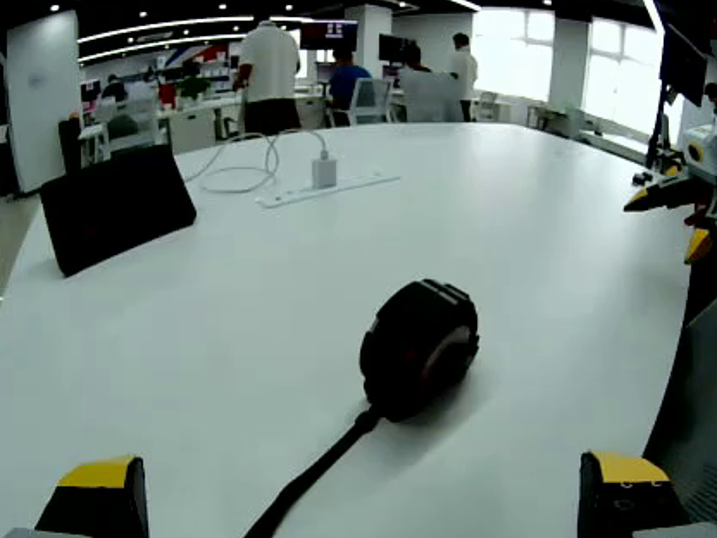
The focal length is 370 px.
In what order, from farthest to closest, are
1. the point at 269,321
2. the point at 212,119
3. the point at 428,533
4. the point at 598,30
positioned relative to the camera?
the point at 598,30 > the point at 212,119 > the point at 269,321 > the point at 428,533

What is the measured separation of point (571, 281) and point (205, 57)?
267.80 inches

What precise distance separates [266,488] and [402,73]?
175.0 centimetres

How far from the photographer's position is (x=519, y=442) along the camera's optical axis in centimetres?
22.2

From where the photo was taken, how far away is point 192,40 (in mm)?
5430

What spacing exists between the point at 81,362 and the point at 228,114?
3.475 m

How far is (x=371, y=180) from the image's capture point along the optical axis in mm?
715

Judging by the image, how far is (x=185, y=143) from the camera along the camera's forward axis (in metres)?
2.883

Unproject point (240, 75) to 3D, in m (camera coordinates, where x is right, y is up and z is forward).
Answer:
(-1.066, 1.728, 2.838)

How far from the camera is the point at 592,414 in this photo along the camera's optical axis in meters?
0.236

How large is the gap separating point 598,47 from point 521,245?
18.898 ft

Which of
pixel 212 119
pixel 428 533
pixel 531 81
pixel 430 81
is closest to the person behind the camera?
pixel 428 533

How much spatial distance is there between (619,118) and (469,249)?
216.24 inches

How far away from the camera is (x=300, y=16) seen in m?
5.923

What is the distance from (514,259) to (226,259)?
0.367m

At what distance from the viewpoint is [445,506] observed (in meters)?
0.185

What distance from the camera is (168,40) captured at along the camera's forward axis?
202.75 inches

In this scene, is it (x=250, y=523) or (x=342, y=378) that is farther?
(x=342, y=378)

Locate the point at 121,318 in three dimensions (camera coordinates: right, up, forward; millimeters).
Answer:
(-251, -49, 329)

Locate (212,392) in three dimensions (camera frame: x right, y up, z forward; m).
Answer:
(-0.114, -0.095, 0.259)

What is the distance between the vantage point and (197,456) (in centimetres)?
20.9

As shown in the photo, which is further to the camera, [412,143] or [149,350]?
[412,143]

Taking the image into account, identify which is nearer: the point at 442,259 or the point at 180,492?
the point at 180,492
